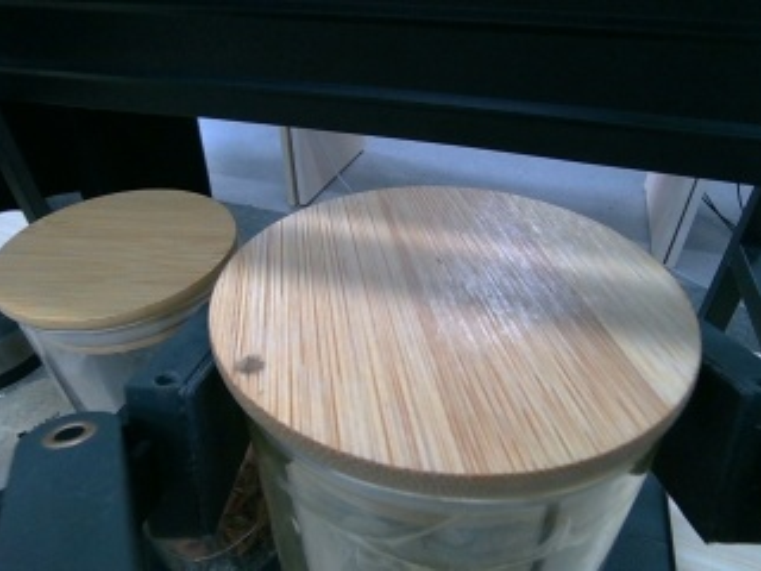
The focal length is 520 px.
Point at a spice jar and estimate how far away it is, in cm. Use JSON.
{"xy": [103, 277], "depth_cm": 13.8}
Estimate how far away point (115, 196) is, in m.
0.173
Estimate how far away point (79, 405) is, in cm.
15.5
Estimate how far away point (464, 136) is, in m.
0.209
